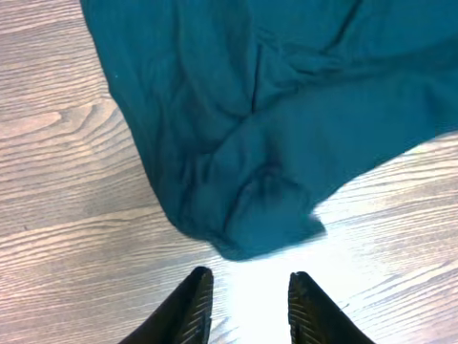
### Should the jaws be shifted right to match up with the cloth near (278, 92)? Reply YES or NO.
YES

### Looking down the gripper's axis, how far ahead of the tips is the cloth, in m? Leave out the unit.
0.287

